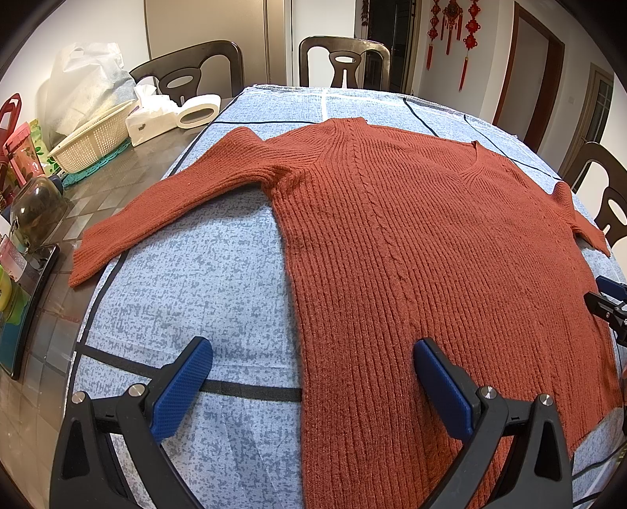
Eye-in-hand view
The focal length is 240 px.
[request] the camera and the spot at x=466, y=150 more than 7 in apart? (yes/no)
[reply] yes
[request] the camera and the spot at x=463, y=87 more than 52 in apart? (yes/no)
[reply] yes
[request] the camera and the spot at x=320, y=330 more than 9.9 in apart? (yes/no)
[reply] no
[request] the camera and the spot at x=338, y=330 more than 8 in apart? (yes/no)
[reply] no
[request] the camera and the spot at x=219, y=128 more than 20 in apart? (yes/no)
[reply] no
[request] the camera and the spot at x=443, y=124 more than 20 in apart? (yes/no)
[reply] no
